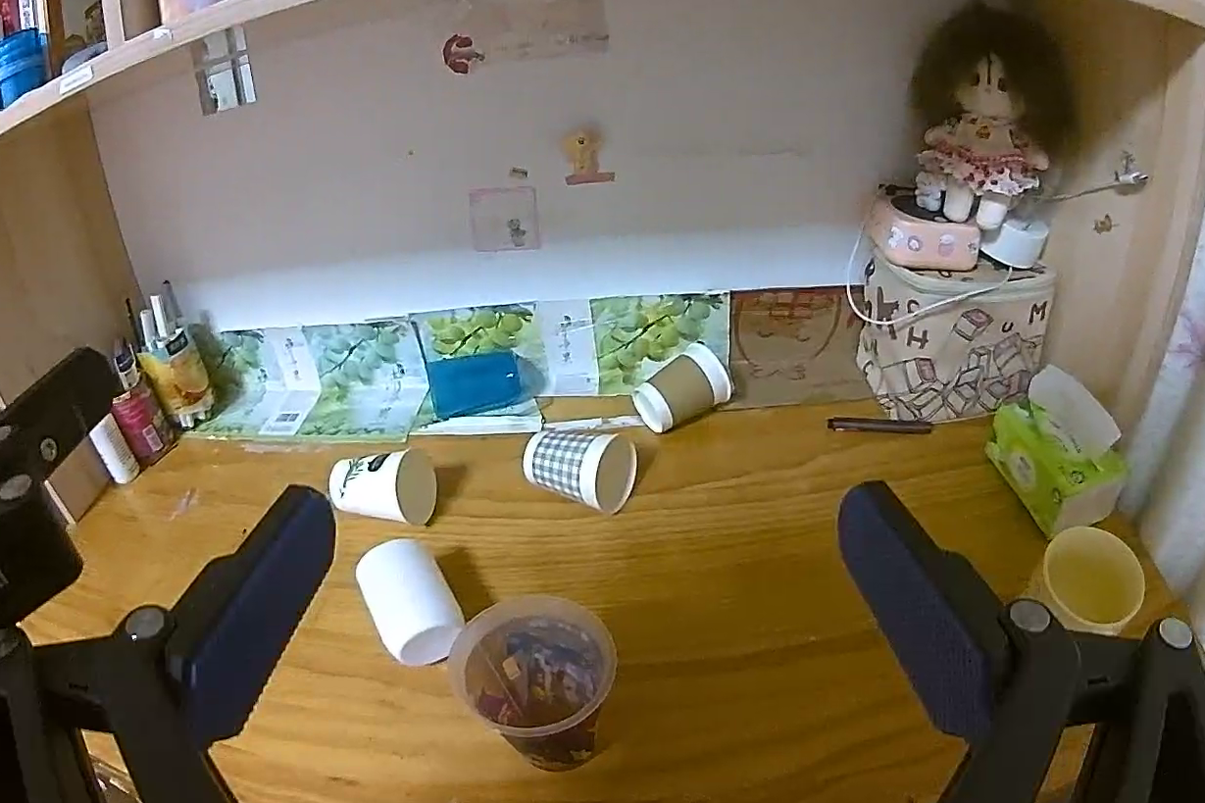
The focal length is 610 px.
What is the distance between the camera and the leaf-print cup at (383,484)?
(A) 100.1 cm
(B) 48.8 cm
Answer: B
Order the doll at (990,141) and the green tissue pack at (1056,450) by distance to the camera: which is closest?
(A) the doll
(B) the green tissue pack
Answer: B
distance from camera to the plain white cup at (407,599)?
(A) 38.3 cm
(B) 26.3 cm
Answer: A
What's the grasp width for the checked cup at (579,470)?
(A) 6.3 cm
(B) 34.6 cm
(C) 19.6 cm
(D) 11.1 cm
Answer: A
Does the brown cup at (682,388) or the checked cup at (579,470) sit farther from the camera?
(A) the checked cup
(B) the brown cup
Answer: B
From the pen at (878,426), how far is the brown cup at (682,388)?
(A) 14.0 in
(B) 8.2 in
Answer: B
